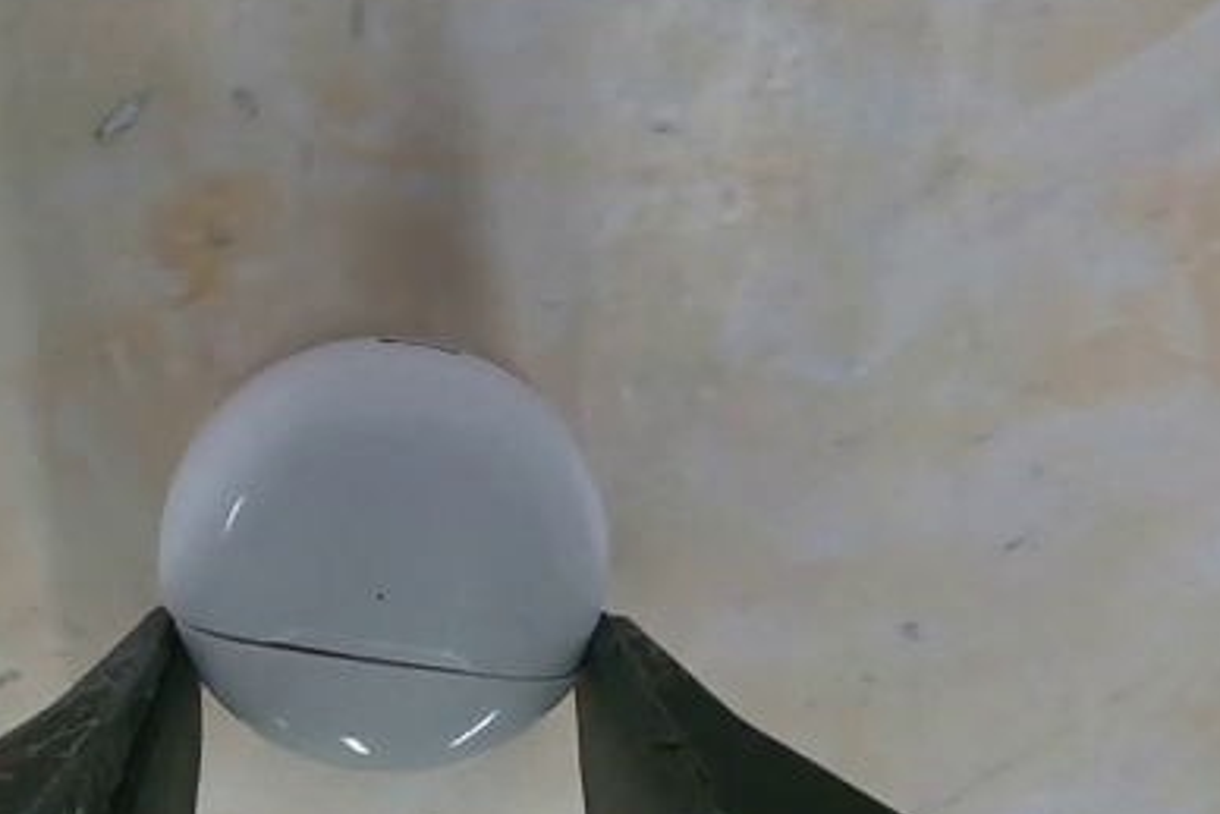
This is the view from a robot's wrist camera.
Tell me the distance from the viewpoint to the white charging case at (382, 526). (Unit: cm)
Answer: ~12.7 centimeters
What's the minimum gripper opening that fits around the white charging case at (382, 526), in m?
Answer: ~0.048 meters
